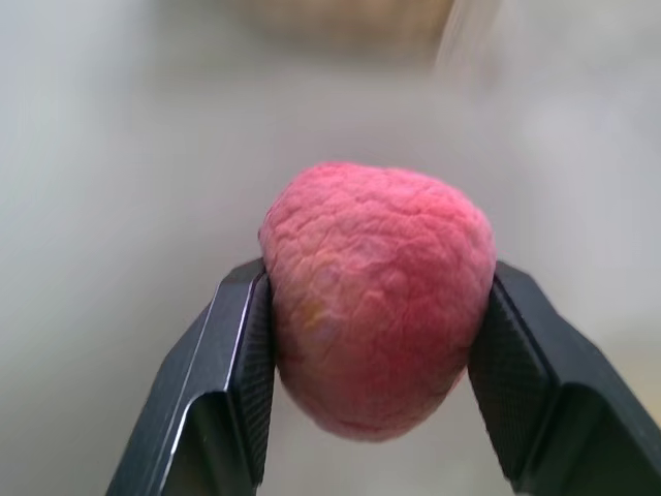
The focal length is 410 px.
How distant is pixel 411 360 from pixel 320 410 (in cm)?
2.1

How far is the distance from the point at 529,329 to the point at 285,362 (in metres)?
0.04

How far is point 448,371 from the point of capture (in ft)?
0.24

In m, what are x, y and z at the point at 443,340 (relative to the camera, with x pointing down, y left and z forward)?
(0.016, -0.021, 0.071)

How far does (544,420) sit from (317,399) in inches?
1.49

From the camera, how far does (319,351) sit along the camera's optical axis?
71 millimetres

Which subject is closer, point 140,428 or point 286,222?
point 140,428

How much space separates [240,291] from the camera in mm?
75

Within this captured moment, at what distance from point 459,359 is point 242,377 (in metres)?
0.04

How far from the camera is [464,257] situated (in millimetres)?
71

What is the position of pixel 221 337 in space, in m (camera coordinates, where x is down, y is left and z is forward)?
(0.014, 0.017, 0.065)

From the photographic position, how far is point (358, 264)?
6.9 centimetres

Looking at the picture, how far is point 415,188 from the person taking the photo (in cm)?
7.7

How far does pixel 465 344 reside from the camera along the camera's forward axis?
7.5 centimetres

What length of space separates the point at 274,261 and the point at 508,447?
53mm

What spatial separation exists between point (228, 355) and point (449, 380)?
4.2cm

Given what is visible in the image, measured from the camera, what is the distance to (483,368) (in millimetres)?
77

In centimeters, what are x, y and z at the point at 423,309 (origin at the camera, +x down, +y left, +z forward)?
(1.0, -1.7, 6.9)

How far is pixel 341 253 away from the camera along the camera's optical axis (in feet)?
0.23
